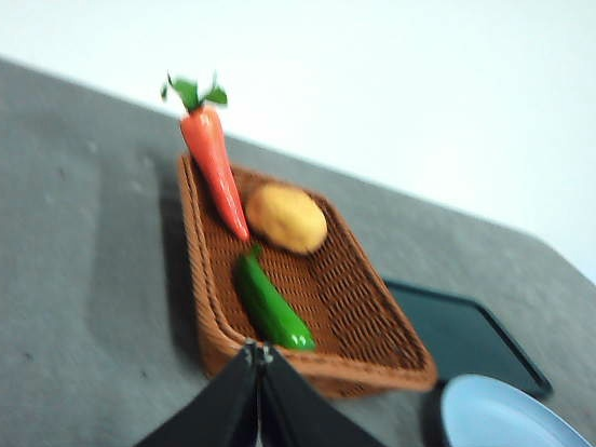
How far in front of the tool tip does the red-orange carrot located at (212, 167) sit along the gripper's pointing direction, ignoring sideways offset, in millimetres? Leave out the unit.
378
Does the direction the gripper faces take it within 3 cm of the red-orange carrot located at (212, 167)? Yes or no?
no
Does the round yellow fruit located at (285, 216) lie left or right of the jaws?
right
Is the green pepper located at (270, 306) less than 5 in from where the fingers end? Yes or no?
no
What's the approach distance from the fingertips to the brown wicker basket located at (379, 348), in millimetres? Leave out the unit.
248
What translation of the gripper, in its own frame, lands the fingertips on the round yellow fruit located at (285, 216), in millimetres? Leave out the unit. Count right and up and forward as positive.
[28, -62, 370]
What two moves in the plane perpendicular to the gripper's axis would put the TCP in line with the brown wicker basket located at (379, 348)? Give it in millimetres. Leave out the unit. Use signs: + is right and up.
[102, -144]
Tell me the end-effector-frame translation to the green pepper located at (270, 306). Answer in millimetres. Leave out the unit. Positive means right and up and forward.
[10, -100, 239]
